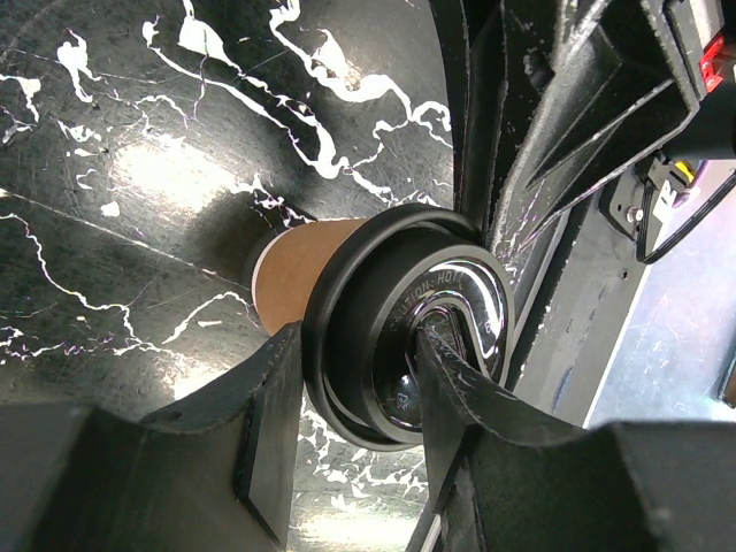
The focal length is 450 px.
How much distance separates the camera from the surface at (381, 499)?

around 11.7 in

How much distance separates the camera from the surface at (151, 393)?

around 8.0 in

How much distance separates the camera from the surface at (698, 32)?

around 4.4 in

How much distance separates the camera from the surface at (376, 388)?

around 5.5 in

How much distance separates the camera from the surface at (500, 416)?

around 3.0 in

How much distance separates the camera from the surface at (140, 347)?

around 7.8 in

